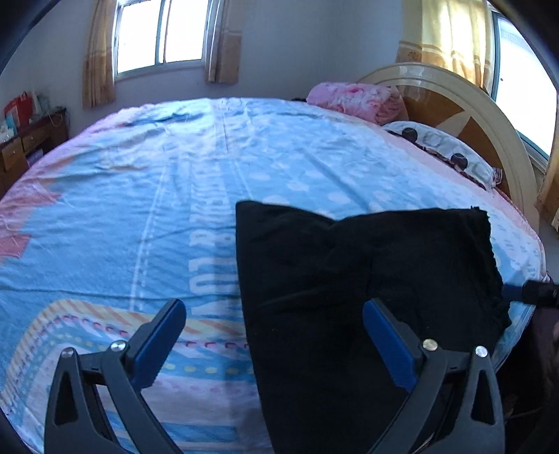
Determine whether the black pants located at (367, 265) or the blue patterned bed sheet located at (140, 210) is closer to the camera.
the black pants
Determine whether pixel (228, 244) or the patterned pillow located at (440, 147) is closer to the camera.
pixel (228, 244)
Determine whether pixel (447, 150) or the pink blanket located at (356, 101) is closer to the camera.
pixel (447, 150)
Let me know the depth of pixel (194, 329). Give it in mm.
131 millimetres
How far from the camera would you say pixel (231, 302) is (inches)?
5.9 inches
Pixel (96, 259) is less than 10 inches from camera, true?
yes
